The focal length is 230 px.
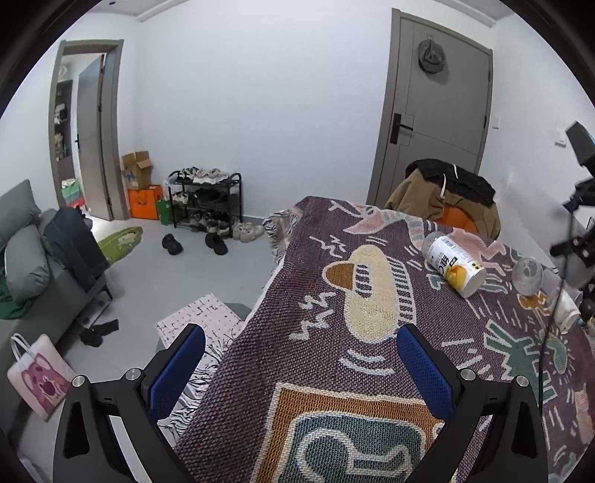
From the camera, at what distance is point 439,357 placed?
0.07m

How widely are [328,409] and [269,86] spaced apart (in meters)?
1.83

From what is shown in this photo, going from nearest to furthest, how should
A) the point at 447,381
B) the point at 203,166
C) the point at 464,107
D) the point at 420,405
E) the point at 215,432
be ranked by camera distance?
the point at 447,381 < the point at 215,432 < the point at 420,405 < the point at 464,107 < the point at 203,166

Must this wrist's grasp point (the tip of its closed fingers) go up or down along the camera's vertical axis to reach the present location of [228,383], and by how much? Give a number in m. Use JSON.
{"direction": "down", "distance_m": 0.061}

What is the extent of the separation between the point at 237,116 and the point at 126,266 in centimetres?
142.7

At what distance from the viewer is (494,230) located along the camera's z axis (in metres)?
0.81

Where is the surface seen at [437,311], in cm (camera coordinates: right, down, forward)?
(19.8, 7.7, 28.1)

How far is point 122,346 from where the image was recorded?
864mm

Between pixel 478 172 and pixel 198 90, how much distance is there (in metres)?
2.37

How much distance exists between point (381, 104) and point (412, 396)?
5.585ft

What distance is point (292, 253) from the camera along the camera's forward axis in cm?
31.1

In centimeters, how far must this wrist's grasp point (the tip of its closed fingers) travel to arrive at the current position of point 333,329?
13.2

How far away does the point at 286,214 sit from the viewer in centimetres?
47.7

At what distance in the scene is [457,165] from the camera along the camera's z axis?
4.461 ft

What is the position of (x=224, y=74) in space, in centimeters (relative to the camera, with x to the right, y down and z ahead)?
(-58.9, -143.9, 128.8)

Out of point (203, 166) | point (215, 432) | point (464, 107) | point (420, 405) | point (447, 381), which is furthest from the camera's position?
point (203, 166)

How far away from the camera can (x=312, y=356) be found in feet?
0.70

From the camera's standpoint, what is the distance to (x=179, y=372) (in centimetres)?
7.6

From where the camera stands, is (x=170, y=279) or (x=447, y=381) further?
(x=170, y=279)

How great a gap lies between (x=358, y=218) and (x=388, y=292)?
0.21 metres

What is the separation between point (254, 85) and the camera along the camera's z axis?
1331 millimetres

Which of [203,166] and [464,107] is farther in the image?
[203,166]

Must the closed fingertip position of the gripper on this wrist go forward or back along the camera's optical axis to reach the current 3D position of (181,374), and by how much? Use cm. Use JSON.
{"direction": "back", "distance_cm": 5.3}

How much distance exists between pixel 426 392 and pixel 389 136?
1.71 m

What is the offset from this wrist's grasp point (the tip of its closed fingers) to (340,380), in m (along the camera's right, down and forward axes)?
(0.039, 0.082, 0.064)

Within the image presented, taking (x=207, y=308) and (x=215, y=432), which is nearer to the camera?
(x=215, y=432)

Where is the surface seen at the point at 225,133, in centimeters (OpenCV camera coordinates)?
(-59.2, -99.5, 157.6)
